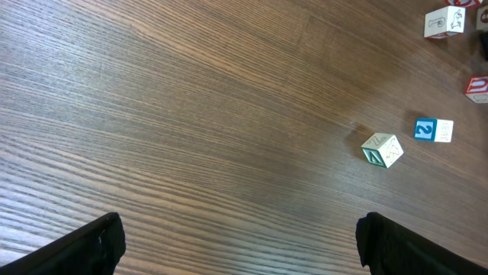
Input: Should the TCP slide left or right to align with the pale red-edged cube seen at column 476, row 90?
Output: Relative to the gripper, the pale red-edged cube seen at column 476, row 90 is on the right.
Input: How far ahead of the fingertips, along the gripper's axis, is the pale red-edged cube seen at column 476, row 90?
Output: The along-axis distance from the fingertips to the pale red-edged cube seen at column 476, row 90 works out to 28.1 centimeters.
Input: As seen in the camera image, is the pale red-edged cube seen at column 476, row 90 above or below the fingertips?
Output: The pale red-edged cube seen at column 476, row 90 appears above the fingertips in the camera image.
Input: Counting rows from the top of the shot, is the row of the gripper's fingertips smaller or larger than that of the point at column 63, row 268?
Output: The row number is smaller for the gripper's fingertips.
